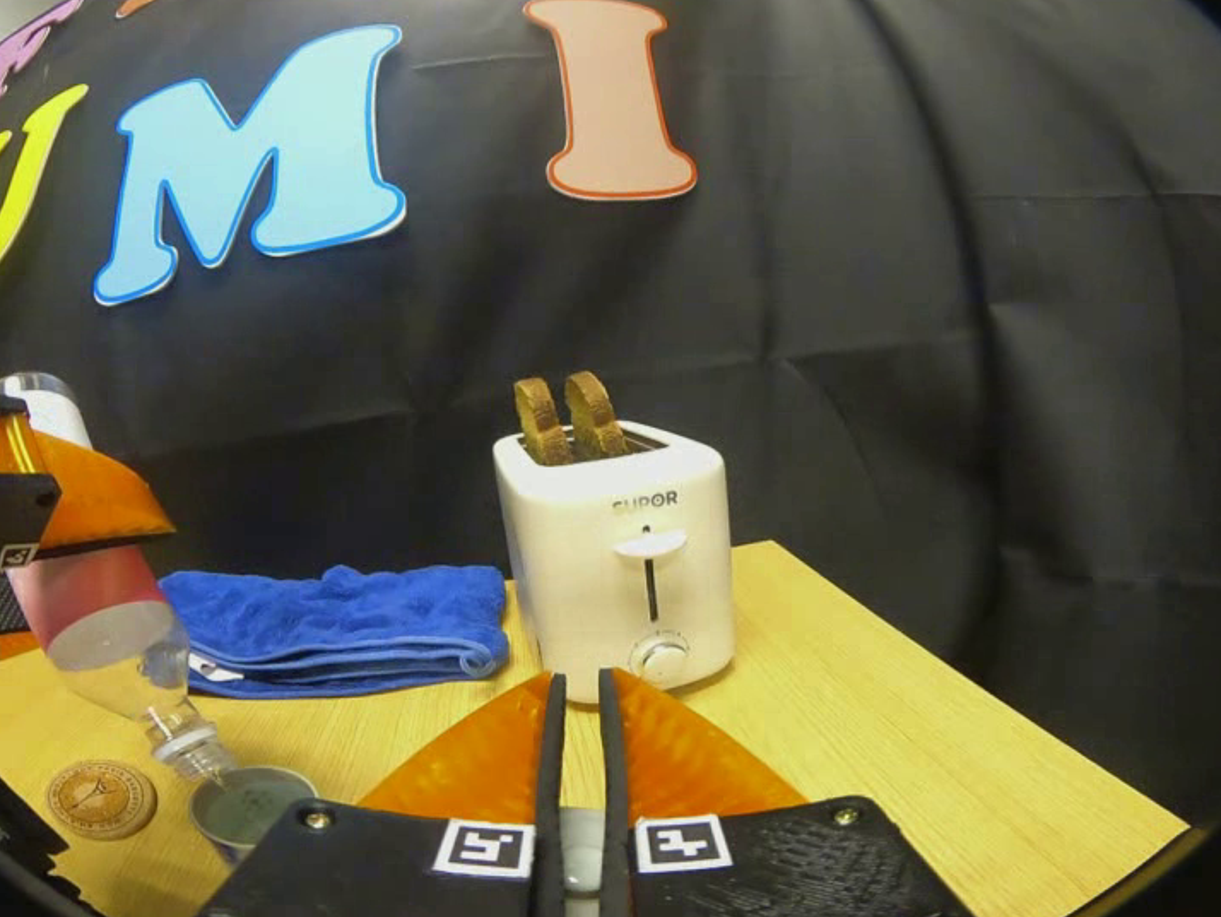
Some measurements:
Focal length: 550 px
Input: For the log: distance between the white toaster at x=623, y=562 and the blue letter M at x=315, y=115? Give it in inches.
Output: Roughly 21.3 inches
